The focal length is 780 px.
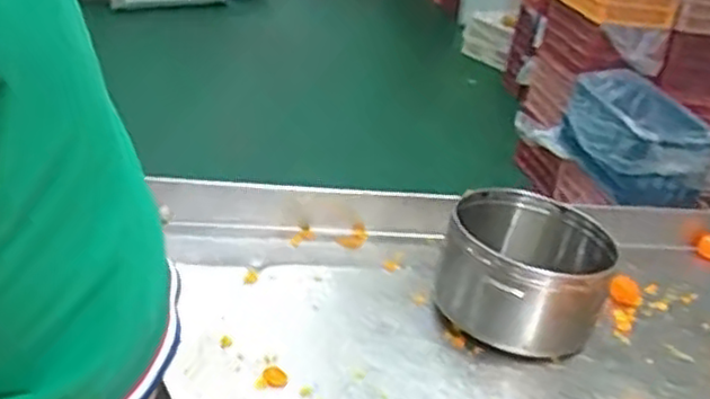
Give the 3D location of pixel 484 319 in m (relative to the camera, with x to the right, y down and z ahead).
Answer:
(0.114, 0.106, 0.696)

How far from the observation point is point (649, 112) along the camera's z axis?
259.3 cm

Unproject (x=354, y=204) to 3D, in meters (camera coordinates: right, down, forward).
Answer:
(-0.001, 0.006, 0.902)

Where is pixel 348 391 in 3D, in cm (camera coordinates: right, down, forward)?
(-0.5, 15.2, 61.9)

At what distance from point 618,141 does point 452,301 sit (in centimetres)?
212.9

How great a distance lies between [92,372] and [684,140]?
260.3 cm

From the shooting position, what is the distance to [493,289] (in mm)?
672

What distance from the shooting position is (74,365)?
0.212 metres

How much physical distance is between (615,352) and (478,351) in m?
0.139

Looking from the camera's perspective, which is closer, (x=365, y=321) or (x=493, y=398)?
(x=493, y=398)

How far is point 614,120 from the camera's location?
2.673 m

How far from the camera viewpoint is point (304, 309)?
0.734m

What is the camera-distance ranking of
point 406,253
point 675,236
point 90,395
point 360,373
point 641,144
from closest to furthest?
point 90,395 → point 360,373 → point 406,253 → point 675,236 → point 641,144

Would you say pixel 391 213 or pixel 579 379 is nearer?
pixel 579 379

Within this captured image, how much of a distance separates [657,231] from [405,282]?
345 millimetres

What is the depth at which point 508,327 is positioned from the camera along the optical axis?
2.235 ft

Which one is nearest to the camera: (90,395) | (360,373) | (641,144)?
(90,395)

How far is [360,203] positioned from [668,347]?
354 mm

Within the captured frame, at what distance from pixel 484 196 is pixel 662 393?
248mm

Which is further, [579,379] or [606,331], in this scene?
[606,331]

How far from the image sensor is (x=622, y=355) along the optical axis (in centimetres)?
72.7

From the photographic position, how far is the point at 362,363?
66.1cm

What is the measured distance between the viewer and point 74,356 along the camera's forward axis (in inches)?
8.33
